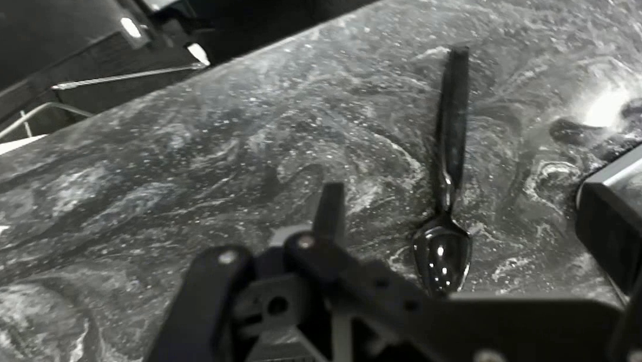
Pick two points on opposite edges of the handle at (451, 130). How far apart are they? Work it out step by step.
Actual span ≈ 14.5 cm
Edge pixels: (446, 212), (457, 47)
Apparent span = √((457 − 446)² + (212 − 47)²) = 165 px
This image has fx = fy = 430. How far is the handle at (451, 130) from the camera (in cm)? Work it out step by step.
Depth = focal length × actual span / apparent span = 430 × 14.5 / 165 = 37.8 cm
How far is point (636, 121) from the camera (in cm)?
38.9
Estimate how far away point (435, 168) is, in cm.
38.7
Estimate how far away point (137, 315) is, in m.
0.407
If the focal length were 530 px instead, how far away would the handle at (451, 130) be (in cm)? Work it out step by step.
Depth = focal length × actual span / apparent span = 530 × 14.5 / 165 = 46.6 cm
